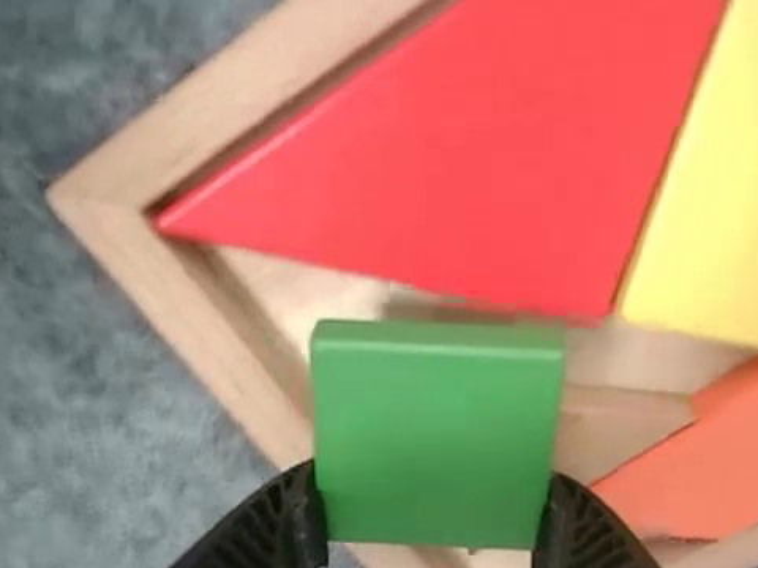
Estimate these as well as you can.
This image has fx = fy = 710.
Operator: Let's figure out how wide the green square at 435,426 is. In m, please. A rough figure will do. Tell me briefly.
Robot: 0.04 meters wide.
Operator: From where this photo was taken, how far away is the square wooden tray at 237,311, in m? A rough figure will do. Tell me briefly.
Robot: Roughly 0.12 meters from the viewpoint.
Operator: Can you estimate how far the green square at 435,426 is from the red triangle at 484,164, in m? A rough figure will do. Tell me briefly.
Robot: Roughly 0.04 meters.
